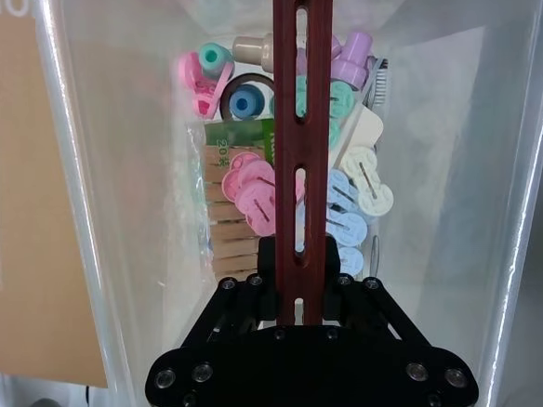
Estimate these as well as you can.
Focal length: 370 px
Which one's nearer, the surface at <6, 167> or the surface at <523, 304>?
The surface at <6, 167>

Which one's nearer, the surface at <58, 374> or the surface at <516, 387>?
The surface at <58, 374>

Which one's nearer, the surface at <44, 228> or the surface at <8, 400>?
The surface at <44, 228>

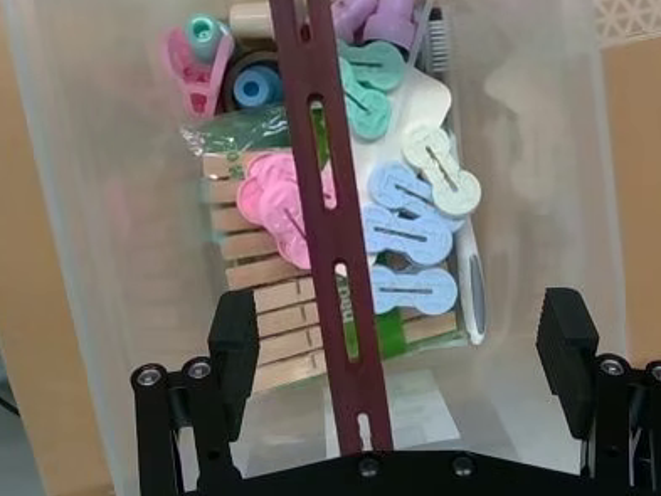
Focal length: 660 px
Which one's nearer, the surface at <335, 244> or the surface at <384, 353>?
The surface at <335, 244>

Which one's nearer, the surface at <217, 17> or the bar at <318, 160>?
The bar at <318, 160>

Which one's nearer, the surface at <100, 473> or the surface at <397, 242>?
The surface at <397, 242>

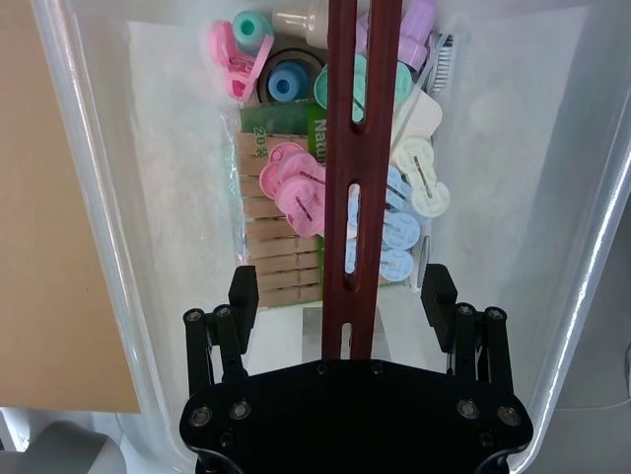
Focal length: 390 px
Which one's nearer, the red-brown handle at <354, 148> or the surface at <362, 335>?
The red-brown handle at <354, 148>

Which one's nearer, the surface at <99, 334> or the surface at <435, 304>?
The surface at <435, 304>

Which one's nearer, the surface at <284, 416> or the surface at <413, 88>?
The surface at <284, 416>

